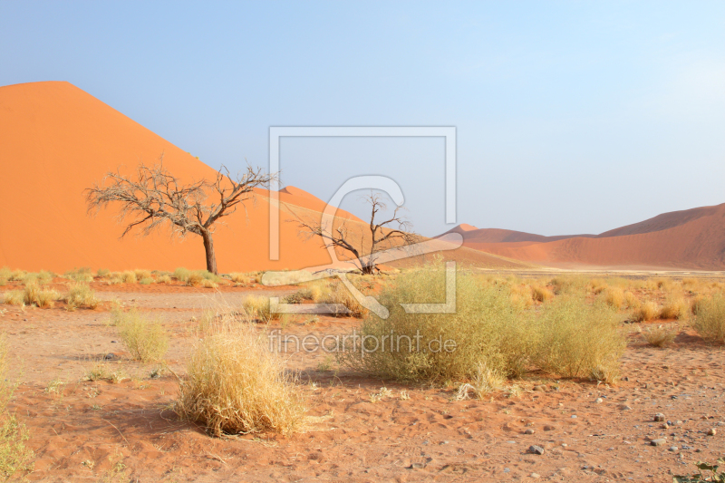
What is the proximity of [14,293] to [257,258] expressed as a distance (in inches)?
1119

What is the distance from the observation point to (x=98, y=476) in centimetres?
337

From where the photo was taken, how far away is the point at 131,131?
1880 inches

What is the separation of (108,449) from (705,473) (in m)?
4.42

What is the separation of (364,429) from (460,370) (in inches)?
76.5

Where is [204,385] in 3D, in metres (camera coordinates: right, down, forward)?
(-1.42, 1.29, 4.27)

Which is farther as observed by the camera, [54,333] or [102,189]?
[102,189]

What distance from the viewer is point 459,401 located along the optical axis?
5406mm

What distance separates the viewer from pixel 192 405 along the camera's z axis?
4391mm

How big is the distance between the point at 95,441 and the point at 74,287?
11.2 meters

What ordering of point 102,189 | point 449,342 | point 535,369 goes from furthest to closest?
point 102,189
point 535,369
point 449,342

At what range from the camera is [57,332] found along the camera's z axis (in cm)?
975

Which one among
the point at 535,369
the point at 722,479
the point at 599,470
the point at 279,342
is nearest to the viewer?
the point at 722,479

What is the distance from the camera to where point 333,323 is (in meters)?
11.8

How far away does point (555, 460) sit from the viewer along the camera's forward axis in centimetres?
372

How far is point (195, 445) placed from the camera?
394cm

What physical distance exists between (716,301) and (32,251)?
32.5 m

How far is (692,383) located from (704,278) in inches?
1279

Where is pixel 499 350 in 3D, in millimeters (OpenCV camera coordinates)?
(1835, 1453, 6359)

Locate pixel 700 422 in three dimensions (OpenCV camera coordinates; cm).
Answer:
(317, 170, 446)

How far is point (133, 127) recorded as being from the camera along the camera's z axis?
163 feet

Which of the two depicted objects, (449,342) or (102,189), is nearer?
(449,342)
